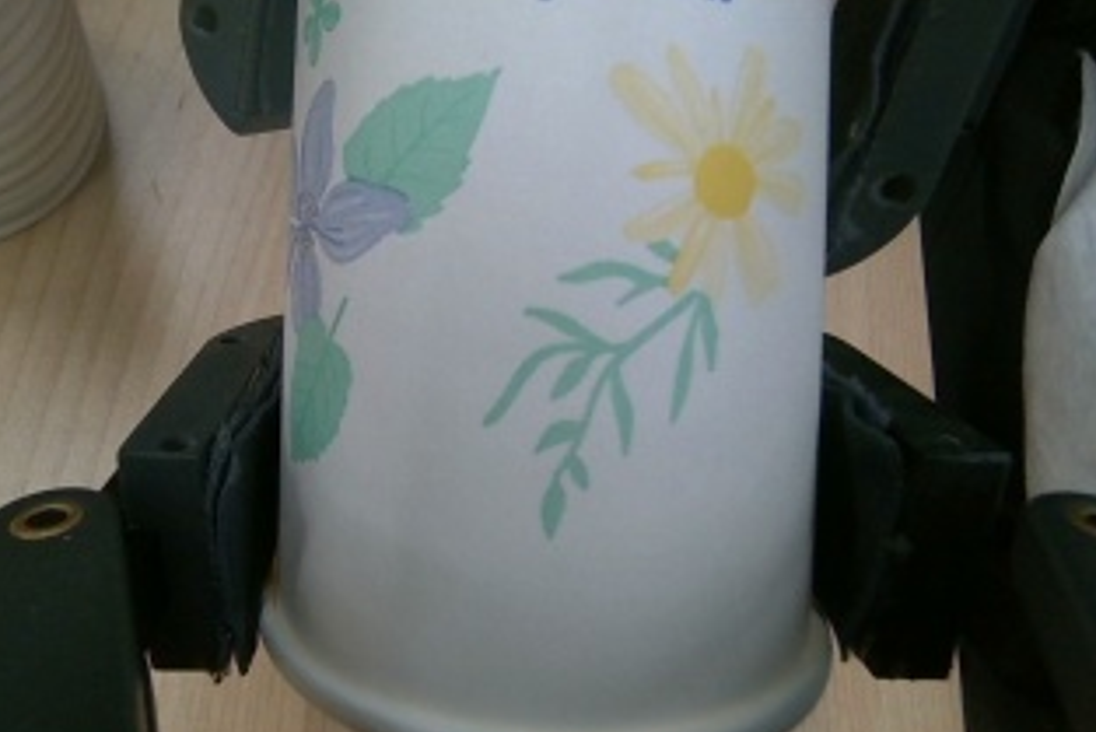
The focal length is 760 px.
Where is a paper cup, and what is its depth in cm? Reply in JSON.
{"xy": [540, 614], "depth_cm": 6.1}
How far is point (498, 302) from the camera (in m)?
0.061
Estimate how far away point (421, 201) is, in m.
0.061
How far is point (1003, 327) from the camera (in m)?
0.217
